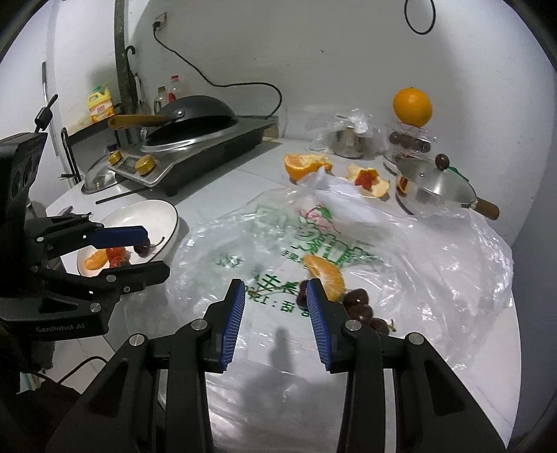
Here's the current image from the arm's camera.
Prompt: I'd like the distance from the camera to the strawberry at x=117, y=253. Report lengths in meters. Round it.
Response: about 0.23 m

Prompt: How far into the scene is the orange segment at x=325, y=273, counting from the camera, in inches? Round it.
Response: about 8 in

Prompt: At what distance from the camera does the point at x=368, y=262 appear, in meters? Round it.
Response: about 0.24 m

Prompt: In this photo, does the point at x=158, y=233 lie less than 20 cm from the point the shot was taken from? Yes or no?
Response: no

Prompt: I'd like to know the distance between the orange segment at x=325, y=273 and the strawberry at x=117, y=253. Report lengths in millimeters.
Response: about 266 mm

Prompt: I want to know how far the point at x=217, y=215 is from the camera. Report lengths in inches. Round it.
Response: about 13 in

